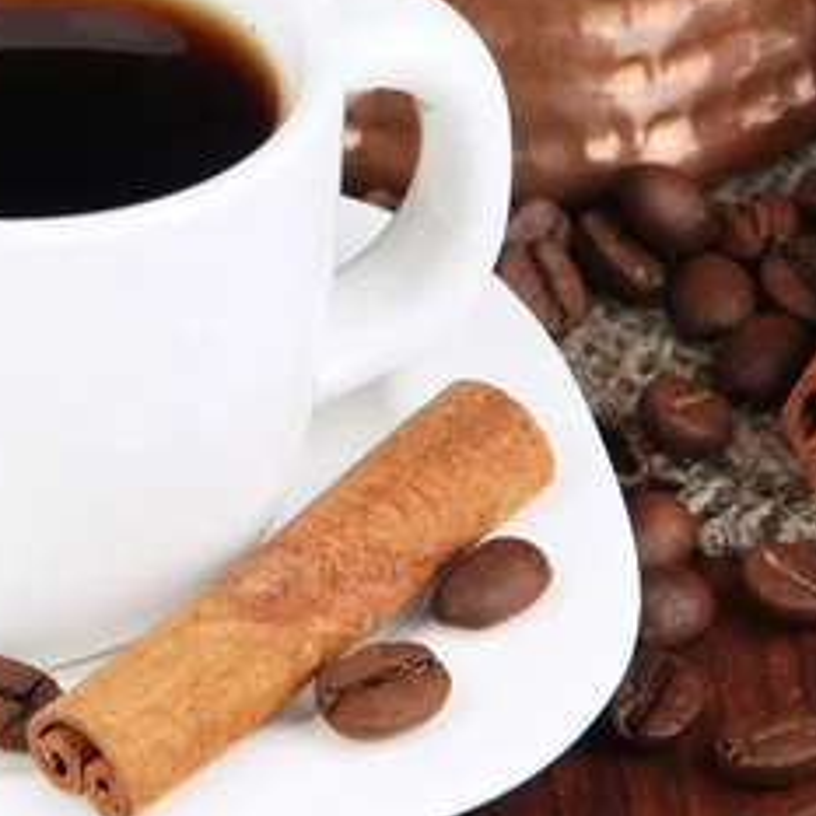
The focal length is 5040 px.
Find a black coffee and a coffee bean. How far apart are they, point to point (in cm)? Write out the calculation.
Black coffee: at (19, 96), depth ≈ 53.6 cm
Coffee bean: at (383, 688), depth ≈ 52.0 cm
Gap across the image ≈ 7.2 cm
Depth gap = 53.6 - 52.0 = 1.6 cm
Distance = √(gap across the image² + depth gap²) = √(7.2² + 1.6²) = 7.4 cm
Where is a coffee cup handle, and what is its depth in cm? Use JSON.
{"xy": [439, 187], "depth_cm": 55.3}
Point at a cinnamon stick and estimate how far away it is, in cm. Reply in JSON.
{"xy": [295, 600], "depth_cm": 53.2}
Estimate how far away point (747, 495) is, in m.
0.59
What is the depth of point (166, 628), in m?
0.53
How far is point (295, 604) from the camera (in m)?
0.53
